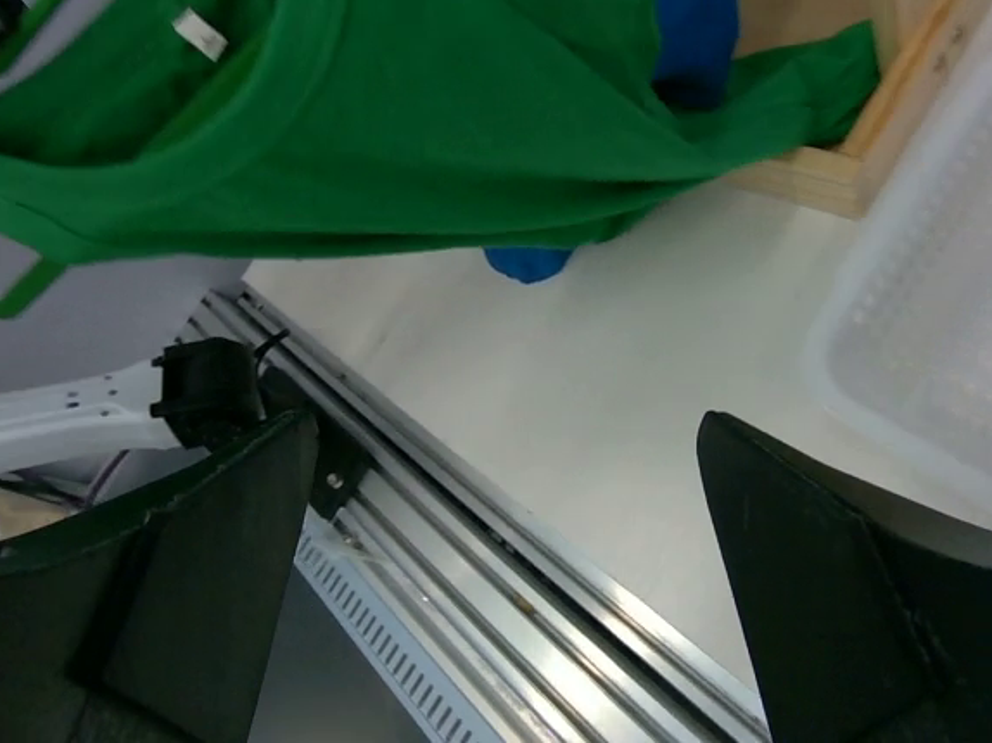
Question: How far are the gripper fingertips from the fabric located at (424, 87)? Give it in cm.
Answer: 18.9 centimeters.

Question: Do you need to move left to be aligned with the white perforated tray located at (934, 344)?
Answer: Nope.

Question: Guess how far the white perforated tray is from the lens. Give it in cm.
Answer: I'd say 39.4 centimeters.

